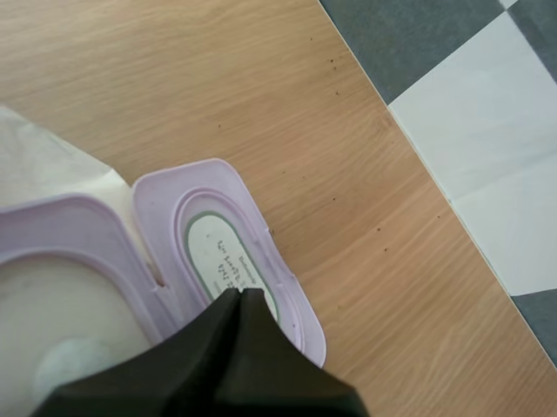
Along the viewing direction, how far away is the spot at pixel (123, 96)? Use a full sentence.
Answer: Seen from the camera, the spot at pixel (123, 96) lies at a depth of 15.6 centimetres.
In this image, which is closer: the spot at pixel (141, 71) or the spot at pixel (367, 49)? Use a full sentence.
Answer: In the depth comparison of the spot at pixel (141, 71) and the spot at pixel (367, 49), the closer one is the spot at pixel (141, 71).
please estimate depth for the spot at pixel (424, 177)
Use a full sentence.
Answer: From where the picture was taken, the spot at pixel (424, 177) is about 19.7 centimetres away.
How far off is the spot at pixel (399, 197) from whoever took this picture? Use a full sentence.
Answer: The camera sees the spot at pixel (399, 197) at a depth of 18.9 centimetres.
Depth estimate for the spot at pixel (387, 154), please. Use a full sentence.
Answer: Seen from the camera, the spot at pixel (387, 154) lies at a depth of 19.3 centimetres.
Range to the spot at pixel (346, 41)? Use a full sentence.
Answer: The spot at pixel (346, 41) appears at a camera distance of 20.1 centimetres.
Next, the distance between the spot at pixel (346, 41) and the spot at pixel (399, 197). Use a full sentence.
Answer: The direct distance between the spot at pixel (346, 41) and the spot at pixel (399, 197) works out to 9.9 centimetres.
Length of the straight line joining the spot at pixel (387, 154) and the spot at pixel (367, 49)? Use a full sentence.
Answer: As the crow flies, the spot at pixel (387, 154) to the spot at pixel (367, 49) is 6.8 centimetres.
